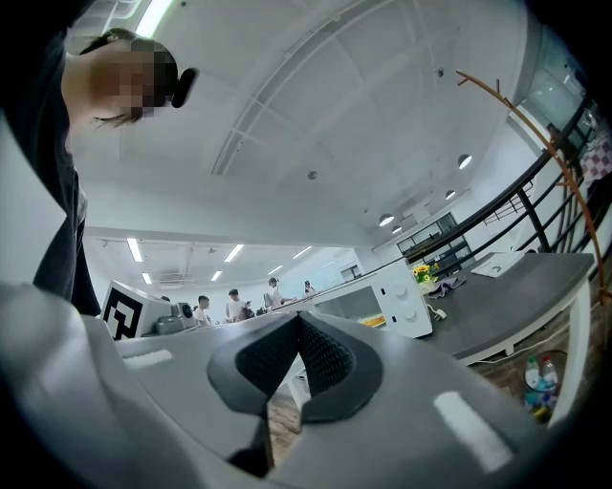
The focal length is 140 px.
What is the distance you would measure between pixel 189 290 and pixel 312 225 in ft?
19.272

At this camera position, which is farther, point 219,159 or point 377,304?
point 219,159

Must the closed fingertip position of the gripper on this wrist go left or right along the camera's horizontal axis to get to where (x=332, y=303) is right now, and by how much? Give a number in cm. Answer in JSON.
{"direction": "right", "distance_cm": 17.2}

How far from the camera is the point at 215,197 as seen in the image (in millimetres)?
2098

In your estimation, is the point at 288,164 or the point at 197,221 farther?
the point at 288,164

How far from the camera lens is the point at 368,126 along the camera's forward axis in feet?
7.819

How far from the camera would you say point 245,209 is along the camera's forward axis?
7.875 ft

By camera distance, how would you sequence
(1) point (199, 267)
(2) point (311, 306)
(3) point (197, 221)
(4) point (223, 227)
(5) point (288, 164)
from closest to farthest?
(2) point (311, 306) → (3) point (197, 221) → (4) point (223, 227) → (5) point (288, 164) → (1) point (199, 267)

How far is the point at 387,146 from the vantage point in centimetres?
289.3

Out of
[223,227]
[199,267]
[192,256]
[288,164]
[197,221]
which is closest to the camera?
[197,221]

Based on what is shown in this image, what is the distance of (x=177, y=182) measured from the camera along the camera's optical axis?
1.721 meters

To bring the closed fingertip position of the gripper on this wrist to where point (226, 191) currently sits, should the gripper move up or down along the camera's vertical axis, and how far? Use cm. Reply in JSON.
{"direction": "up", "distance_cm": 94.4}

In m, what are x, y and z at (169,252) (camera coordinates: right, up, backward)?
(-4.128, -0.308, -3.587)

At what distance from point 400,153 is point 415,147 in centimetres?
57.0

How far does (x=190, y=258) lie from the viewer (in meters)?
4.128

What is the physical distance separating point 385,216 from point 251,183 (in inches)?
147.01

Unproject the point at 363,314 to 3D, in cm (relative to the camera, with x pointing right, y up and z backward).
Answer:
(33.3, -39.0, -70.3)

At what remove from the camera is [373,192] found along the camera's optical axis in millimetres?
4249

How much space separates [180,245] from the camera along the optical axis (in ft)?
11.623

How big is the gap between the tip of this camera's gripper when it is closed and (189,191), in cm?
256.3

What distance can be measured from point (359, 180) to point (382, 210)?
88.68 inches

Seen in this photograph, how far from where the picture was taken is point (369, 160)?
3196 millimetres

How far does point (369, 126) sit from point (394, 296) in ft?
11.383

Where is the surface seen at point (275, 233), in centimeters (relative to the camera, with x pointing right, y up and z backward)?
(-49.2, 17.3, -267.4)

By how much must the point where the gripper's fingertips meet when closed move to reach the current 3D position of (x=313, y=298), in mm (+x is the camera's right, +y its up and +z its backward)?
(56, -197, -519)

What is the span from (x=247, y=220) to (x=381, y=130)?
3.409 m

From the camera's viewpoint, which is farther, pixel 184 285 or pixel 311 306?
pixel 184 285
